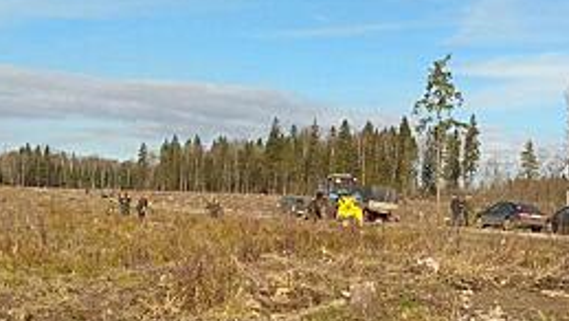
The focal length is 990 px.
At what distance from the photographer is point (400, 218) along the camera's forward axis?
45965mm

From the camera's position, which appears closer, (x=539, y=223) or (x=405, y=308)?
(x=405, y=308)

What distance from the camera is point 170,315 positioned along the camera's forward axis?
15855 mm

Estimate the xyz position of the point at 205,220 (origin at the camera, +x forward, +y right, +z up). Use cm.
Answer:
(3643, -285, -222)

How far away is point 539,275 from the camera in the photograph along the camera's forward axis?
75.4ft

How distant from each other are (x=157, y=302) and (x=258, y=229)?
492 inches

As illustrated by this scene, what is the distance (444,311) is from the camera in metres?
17.1

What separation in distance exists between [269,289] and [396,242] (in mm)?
10174

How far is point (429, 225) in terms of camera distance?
112 ft

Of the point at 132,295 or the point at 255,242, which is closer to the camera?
the point at 132,295

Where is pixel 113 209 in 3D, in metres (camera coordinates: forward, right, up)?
(50.16, -8.46, -2.48)

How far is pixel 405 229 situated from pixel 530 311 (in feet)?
41.5

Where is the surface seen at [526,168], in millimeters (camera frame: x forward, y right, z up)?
(66909, 16648, -519)

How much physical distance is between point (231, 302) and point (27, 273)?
21.2 ft

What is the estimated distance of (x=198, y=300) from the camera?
53.5ft

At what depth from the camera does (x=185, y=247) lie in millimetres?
25379

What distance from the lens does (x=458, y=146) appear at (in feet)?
254

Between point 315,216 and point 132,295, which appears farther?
point 315,216

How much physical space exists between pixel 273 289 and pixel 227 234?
11.1 meters

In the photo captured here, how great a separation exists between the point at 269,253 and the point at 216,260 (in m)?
6.31

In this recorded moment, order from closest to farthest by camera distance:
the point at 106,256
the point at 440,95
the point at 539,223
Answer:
the point at 106,256 < the point at 539,223 < the point at 440,95

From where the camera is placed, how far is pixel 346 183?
154ft

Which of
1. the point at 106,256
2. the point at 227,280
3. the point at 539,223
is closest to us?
the point at 227,280
